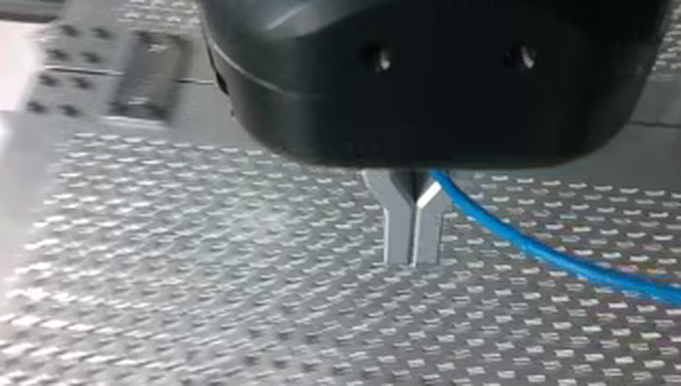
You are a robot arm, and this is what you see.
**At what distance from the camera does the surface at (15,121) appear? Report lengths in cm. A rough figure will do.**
55 cm

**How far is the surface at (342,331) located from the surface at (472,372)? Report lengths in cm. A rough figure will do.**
9 cm

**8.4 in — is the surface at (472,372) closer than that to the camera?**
No

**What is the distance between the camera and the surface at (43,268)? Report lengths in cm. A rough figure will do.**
48 cm

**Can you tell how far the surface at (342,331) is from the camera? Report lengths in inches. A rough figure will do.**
18 in

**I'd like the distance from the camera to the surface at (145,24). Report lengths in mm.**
609 mm

